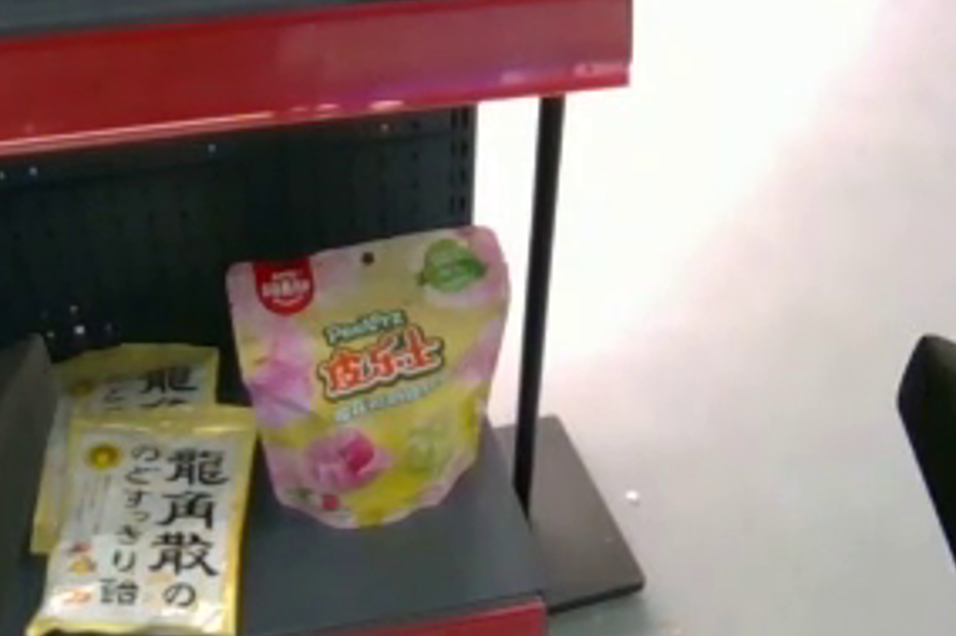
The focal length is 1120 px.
The yellow packet near 146,550 is roughly 11.9 centimeters across.
